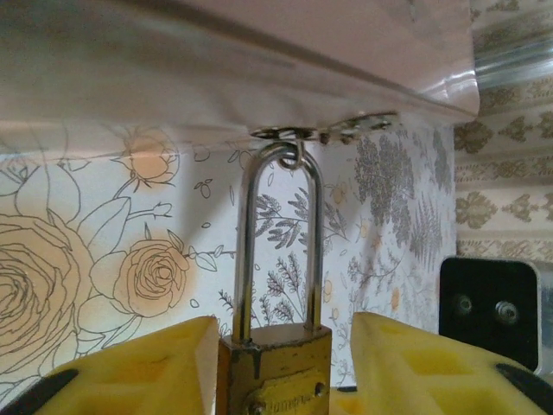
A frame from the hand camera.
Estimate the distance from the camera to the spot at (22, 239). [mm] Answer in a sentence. From the viewpoint of this photo, the spot at (22, 239) is 85 mm away.
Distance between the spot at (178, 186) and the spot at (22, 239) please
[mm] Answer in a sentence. Going straight from the spot at (178, 186) to the spot at (22, 239) covers 51 mm.
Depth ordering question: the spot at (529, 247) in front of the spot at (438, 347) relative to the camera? No.
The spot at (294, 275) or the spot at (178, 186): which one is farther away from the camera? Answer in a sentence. Of the two, the spot at (294, 275) and the spot at (178, 186), the farther is the spot at (294, 275).
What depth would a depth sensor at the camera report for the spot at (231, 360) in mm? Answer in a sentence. Measured from the camera, the spot at (231, 360) is 73 mm away.
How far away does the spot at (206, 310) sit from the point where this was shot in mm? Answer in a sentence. The camera is separated from the spot at (206, 310) by 131 mm.
